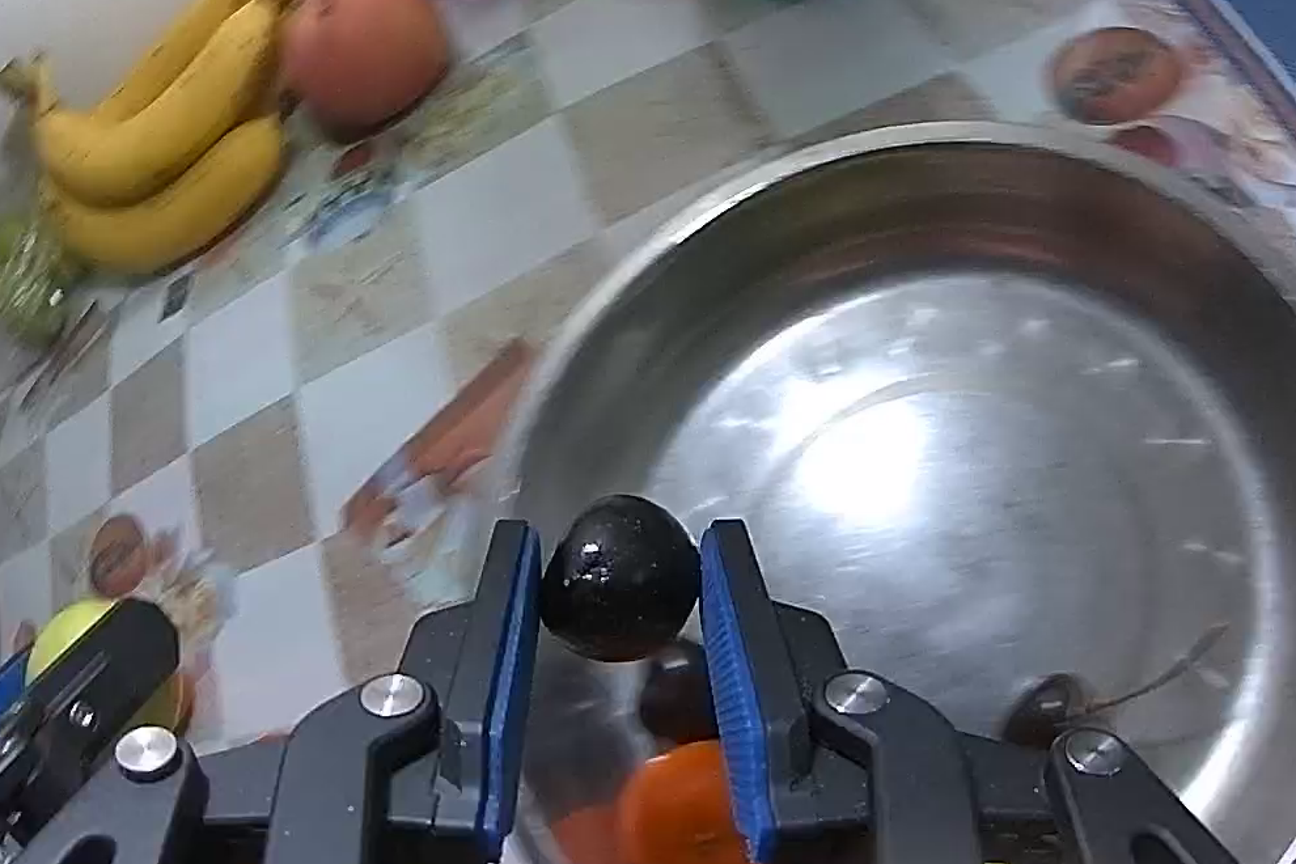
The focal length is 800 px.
Tell me the move, in the camera's own directions (left/right, up/down, forward/back), that brings the steel bowl at (1009, 405) to where the small round dark fruit at (625, 570) is.
1: 10.5 cm to the right, 1.6 cm down, 8.3 cm back
2: 10.5 cm to the left, 1.6 cm down, 8.3 cm back
2
With an aperture of 4 cm, is the gripper too narrow for the small round dark fruit at (625, 570)?
1: No
2: Yes
1
